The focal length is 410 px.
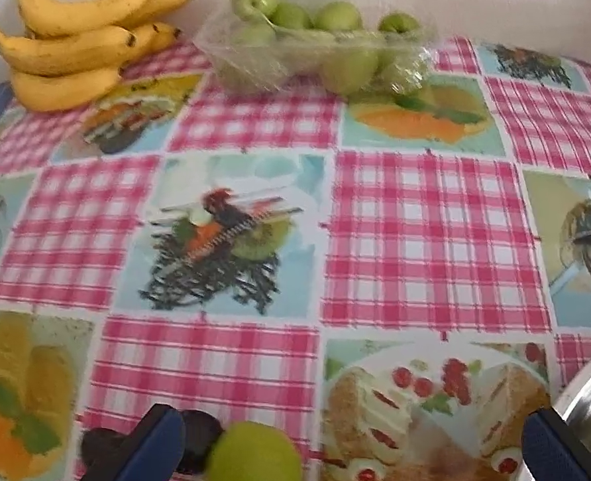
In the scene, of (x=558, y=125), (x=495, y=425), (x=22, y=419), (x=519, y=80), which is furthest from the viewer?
(x=519, y=80)

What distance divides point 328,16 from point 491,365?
12.30 inches

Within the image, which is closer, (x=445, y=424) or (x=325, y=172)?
(x=445, y=424)

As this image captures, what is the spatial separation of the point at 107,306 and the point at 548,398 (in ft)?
0.81

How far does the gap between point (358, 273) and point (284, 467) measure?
111 millimetres

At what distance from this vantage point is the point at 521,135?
267 millimetres

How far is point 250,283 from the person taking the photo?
8.61 inches

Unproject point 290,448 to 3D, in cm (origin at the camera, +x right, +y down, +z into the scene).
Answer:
(-0.4, 8.0, 14.4)

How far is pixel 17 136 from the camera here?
35.8 centimetres

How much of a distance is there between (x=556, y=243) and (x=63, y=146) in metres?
0.40

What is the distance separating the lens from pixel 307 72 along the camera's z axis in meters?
0.29

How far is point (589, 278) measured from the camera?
196 mm

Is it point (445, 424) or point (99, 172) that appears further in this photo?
point (99, 172)

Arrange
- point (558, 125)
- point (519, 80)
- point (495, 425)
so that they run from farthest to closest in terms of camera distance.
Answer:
1. point (519, 80)
2. point (558, 125)
3. point (495, 425)

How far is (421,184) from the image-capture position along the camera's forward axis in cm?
24.6

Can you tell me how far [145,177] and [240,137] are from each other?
0.07 meters

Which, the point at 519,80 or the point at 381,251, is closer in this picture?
the point at 381,251

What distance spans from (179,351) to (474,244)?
173 mm

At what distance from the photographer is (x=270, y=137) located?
0.931 feet

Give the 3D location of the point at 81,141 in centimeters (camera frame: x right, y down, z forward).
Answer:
(-18.9, -9.0, 31.7)

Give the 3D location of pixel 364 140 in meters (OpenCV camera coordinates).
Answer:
(0.046, -0.070, 0.273)

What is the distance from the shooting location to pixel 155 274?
22.9cm

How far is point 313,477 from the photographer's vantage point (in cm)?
15.8
